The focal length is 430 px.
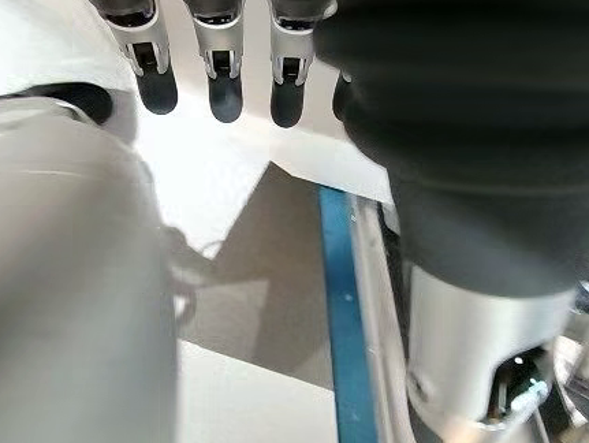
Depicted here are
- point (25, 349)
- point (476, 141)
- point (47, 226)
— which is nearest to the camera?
point (476, 141)

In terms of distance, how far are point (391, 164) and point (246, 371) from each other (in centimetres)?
81.4

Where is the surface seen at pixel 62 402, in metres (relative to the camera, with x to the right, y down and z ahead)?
(-0.072, 0.056, 0.130)

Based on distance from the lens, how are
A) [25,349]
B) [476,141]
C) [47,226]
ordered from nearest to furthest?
[476,141]
[25,349]
[47,226]

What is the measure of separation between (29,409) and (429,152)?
13.0 cm

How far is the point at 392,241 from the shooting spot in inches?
20.35

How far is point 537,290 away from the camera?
73 millimetres

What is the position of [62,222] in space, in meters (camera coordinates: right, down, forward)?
(-0.099, 0.000, 0.174)

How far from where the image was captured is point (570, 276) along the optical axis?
0.236 feet

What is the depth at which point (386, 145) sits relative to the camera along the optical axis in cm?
6.6

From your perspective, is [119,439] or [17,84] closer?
[119,439]

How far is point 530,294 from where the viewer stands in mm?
73

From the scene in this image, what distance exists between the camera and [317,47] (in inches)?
2.69

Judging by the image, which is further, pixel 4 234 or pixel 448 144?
pixel 4 234

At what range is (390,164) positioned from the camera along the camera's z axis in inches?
2.68

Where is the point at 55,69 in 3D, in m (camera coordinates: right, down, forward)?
(-0.320, -0.204, 0.543)

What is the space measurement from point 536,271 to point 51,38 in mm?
632

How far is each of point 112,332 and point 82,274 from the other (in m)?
0.026

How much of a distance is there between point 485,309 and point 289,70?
11.7 cm

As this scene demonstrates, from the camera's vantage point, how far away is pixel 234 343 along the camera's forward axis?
0.804 metres

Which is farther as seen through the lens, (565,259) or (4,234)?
(4,234)

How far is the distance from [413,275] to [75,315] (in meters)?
0.123

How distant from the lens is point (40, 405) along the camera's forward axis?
12.4cm
